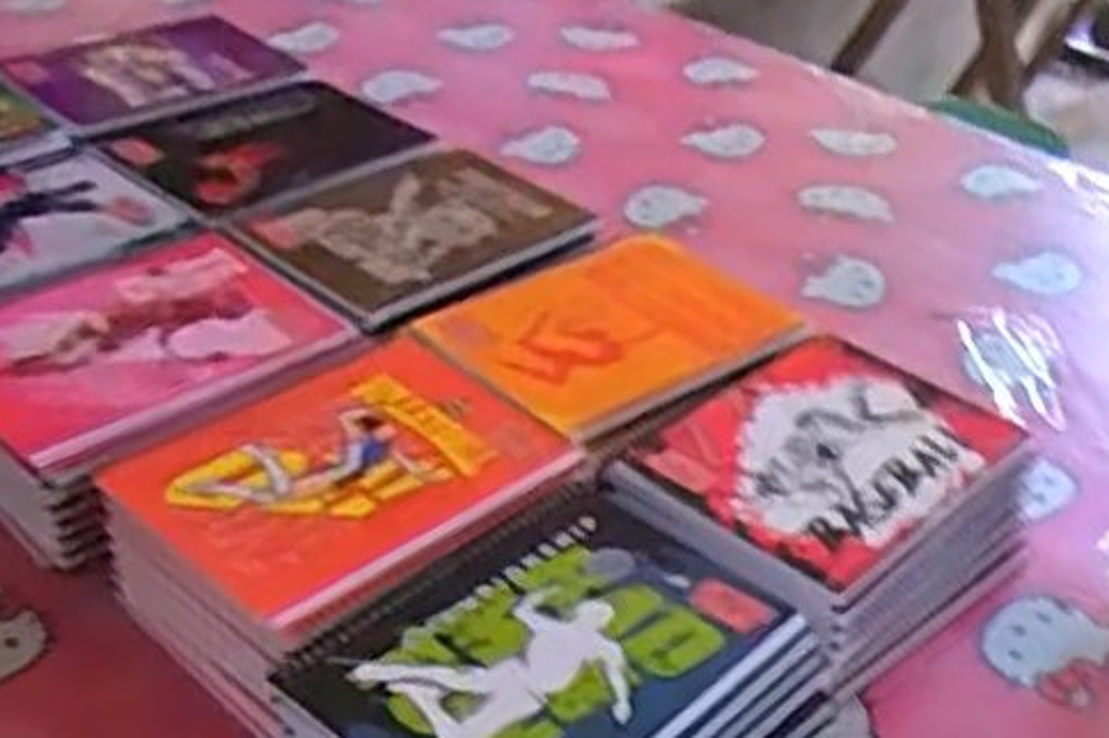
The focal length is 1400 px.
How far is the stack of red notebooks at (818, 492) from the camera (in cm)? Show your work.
Endpoints: (715, 389), (958, 606)
Actual span ≈ 18.4 cm
Span in pixels = sqrt((958 - 715)^2 + (606 - 389)^2) = 326 px
Depth = focal length * actual span / span in pixels = 1400 * 18.4 / 326 = 79.0 cm
